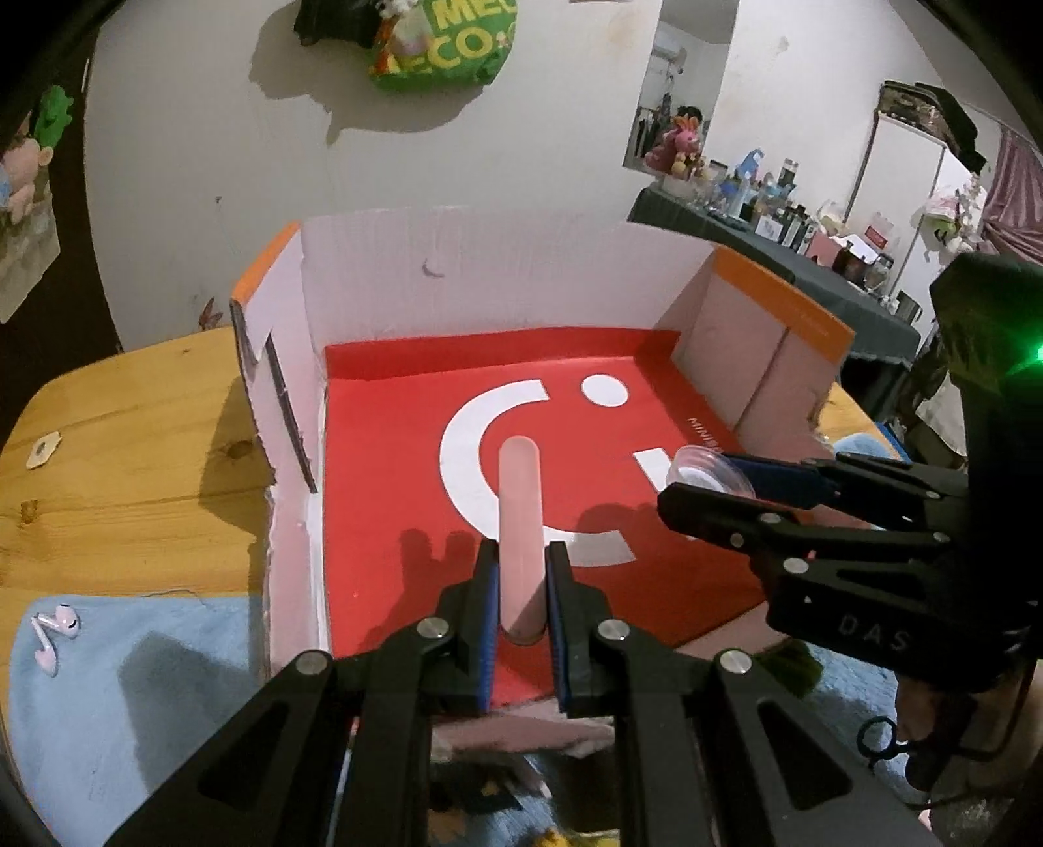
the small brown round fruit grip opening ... No small brown round fruit in view
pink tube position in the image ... (520, 522)
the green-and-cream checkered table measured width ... Not in view
